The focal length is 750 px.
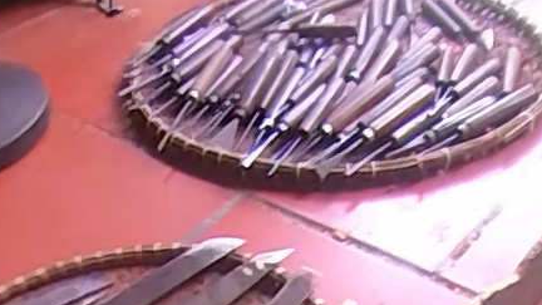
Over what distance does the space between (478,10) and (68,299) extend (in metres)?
0.648

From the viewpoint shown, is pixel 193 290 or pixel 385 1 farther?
pixel 385 1

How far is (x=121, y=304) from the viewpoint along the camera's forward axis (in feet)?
2.115

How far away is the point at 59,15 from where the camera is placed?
45.68 inches

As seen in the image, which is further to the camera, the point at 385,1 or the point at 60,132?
the point at 385,1

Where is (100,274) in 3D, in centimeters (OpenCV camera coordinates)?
(-15.0, 10.8, 67.3)

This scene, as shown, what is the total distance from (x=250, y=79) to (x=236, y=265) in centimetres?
28.9

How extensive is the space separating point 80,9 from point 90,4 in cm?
1.7

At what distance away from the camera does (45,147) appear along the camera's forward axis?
0.869 metres

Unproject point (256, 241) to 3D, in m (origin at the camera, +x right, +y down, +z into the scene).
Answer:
(-0.013, 0.079, 0.668)

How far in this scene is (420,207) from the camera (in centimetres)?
71.7

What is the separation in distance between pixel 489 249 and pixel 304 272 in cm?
17.3

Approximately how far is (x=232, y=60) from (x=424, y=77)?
0.231 m

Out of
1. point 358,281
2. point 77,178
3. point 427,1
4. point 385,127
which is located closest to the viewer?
point 358,281

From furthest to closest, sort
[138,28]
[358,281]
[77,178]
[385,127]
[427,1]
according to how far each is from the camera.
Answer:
[138,28] > [427,1] > [77,178] > [385,127] > [358,281]

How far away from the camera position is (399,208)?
71.9 centimetres

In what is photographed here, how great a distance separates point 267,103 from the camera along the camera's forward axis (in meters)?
0.839

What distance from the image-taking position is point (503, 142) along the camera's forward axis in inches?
29.96

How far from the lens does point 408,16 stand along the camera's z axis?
0.996 meters

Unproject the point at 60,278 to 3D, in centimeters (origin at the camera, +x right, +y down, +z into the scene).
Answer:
(-18.4, 11.0, 66.8)

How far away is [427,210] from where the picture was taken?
27.97 inches

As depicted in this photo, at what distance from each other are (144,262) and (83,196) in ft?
0.664
